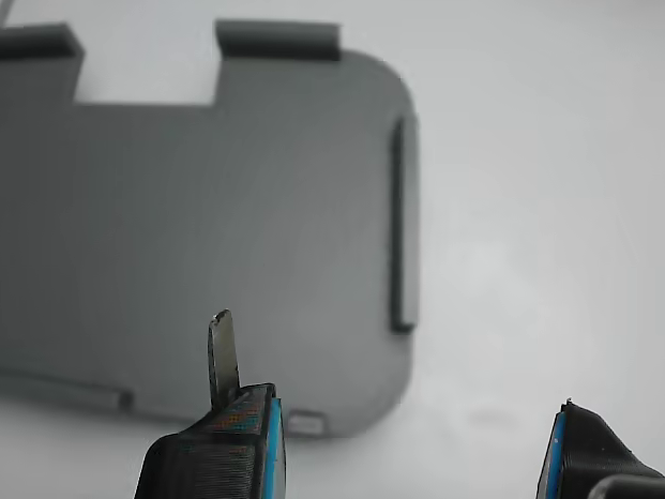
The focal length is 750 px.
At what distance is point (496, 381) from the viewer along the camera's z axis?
326mm

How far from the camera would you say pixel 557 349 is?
1.081 feet

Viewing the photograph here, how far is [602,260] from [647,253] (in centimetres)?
2.7

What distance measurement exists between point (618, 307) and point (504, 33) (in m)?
0.160

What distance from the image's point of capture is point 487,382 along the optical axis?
32.6cm

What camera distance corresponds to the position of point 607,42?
1.246 ft

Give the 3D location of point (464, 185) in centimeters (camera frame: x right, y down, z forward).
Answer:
(6.4, -3.1, 35.4)

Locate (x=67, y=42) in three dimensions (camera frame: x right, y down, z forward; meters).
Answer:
(-0.129, -0.102, 0.324)

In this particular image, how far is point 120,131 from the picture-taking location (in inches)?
13.20

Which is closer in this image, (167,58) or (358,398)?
(358,398)

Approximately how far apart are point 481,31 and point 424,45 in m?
0.034

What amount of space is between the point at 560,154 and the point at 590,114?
3.3 cm

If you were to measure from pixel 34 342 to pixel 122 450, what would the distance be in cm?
6.4

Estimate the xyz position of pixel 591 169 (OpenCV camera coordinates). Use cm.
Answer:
(13.2, -4.2, 35.6)

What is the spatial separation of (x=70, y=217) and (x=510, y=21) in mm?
255

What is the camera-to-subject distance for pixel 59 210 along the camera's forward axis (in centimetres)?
32.6

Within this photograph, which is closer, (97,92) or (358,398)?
(358,398)

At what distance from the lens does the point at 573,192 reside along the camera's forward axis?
353 mm

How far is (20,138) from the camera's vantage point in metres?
0.335

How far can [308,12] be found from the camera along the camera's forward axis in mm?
384
